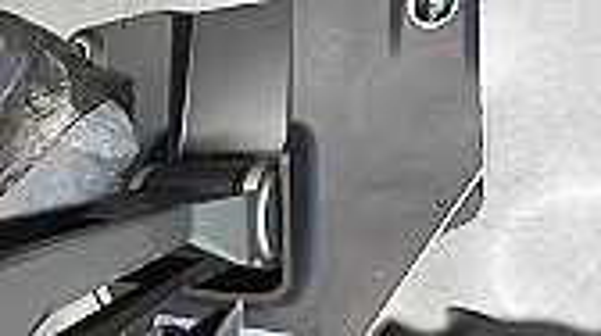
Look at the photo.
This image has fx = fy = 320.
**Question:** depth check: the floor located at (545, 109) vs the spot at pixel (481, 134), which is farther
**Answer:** the floor located at (545, 109)

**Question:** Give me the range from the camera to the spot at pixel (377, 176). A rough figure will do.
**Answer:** 38 centimetres

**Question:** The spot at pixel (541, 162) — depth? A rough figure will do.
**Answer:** 59 centimetres

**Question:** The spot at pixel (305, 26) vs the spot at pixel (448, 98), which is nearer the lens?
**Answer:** the spot at pixel (448, 98)

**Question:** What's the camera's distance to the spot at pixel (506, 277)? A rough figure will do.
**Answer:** 62 centimetres

